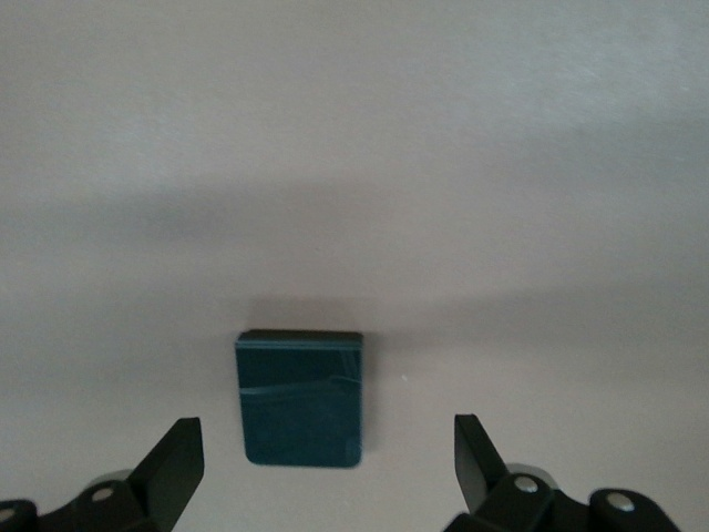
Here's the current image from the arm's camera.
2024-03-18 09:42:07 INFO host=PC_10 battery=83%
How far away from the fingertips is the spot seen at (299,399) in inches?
3.2

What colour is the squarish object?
Dark teal.

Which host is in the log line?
The host in the log line is PC_10.

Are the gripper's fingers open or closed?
Open.

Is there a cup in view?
No, there isn't.

